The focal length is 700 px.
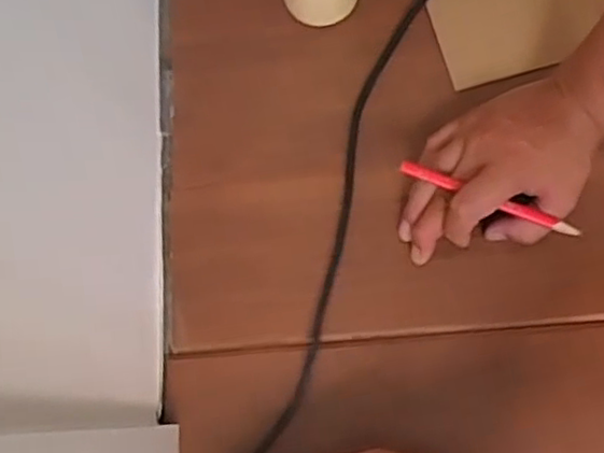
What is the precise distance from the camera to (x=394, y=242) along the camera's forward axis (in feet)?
1.75

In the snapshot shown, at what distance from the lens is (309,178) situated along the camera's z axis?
54.9 centimetres

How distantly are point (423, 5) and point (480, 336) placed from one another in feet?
0.90

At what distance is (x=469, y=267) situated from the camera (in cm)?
52.0

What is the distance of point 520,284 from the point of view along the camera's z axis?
513 millimetres

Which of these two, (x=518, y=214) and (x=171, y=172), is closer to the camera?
(x=518, y=214)

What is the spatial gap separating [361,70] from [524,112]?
0.471 ft

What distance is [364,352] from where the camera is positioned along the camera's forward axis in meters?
0.51

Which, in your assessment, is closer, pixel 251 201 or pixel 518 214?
pixel 518 214

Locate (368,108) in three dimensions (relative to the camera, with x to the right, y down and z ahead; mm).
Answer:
(53, -94, 554)

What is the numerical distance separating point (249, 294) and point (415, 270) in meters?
0.13

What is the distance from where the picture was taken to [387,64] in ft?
1.83

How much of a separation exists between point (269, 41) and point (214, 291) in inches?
8.33

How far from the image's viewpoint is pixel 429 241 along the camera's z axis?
1.661 feet

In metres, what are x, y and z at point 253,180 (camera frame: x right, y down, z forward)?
(-0.038, -0.037, 0.558)

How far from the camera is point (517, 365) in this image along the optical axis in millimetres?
499

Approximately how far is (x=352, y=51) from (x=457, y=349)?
0.25 m

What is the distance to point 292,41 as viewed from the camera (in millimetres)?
588

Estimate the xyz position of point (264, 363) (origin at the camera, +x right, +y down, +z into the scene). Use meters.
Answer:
(-0.027, 0.100, 0.519)

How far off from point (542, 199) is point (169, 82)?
0.31 meters
